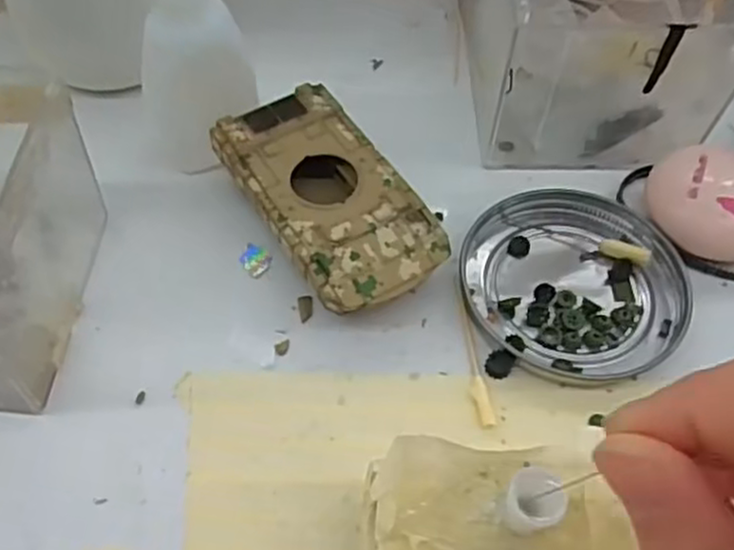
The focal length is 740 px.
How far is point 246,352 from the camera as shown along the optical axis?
0.838ft

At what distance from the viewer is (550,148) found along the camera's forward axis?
30.9cm

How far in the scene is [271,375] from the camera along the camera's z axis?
0.251 m

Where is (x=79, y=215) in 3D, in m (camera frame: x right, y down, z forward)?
(-0.110, -0.023, 0.279)

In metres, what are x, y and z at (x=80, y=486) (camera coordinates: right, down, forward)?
(-0.090, 0.066, 0.228)

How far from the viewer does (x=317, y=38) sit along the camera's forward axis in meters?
0.342

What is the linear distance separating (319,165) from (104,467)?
132 mm

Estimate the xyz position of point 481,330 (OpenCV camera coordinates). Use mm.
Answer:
(40, 19, 261)

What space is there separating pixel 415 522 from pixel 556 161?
17.6 cm

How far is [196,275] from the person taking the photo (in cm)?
27.4

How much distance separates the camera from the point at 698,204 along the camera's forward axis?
272 mm

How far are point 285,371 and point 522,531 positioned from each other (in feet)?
0.314

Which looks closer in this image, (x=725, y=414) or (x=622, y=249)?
(x=725, y=414)

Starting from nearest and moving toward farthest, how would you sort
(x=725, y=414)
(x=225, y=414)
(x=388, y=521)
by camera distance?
(x=725, y=414) < (x=388, y=521) < (x=225, y=414)

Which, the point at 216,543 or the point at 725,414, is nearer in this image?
the point at 725,414

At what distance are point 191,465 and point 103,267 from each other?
8.6 centimetres

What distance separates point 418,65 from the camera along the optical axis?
1.125 ft

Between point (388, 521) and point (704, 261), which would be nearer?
point (388, 521)

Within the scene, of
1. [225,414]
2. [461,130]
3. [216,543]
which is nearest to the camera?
[216,543]

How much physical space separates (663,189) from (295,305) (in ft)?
0.472

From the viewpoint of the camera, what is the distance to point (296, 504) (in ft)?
0.739

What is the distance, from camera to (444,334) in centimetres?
26.2

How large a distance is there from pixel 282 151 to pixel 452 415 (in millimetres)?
115
